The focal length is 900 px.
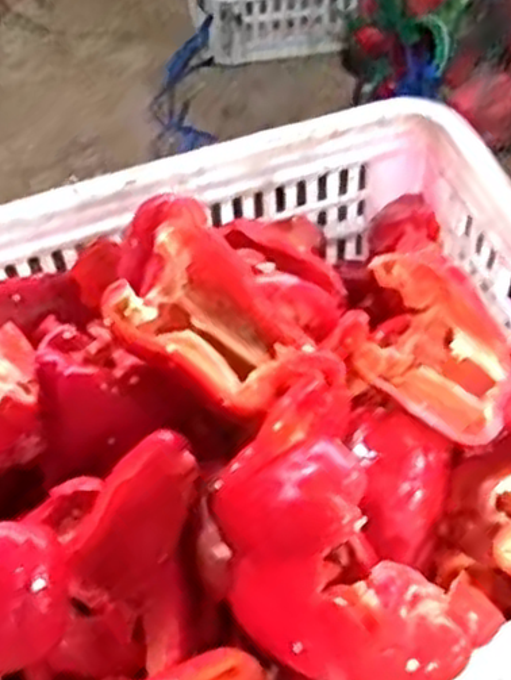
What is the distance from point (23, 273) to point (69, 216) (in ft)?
0.185

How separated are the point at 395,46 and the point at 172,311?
46.3 centimetres

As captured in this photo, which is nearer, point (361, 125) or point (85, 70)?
point (361, 125)

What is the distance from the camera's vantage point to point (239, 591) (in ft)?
1.415

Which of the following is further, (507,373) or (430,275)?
(430,275)

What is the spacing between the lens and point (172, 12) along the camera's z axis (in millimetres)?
1060

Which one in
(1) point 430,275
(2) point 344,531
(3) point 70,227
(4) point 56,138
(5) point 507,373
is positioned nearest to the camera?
(2) point 344,531

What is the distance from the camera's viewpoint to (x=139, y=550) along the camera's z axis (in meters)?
0.471

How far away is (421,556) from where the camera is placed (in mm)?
503

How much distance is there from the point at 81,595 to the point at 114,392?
10.5 centimetres

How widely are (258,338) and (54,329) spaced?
0.123 m

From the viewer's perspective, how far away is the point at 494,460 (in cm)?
50.5

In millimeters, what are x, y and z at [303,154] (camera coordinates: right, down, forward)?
(33, -129, 619)

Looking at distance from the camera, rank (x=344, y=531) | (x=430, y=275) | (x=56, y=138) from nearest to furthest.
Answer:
(x=344, y=531)
(x=430, y=275)
(x=56, y=138)

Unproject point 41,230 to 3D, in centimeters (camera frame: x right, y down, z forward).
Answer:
(-13.9, -7.2, 58.5)

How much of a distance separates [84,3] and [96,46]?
6.5 centimetres

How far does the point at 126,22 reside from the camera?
1.054 metres

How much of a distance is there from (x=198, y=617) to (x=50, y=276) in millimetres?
247

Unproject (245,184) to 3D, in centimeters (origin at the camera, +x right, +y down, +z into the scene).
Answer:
(-0.7, -10.8, 61.9)

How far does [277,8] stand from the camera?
3.209 feet

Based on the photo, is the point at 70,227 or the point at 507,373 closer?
the point at 507,373

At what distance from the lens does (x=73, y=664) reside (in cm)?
46.3

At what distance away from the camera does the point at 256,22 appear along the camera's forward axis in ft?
3.243
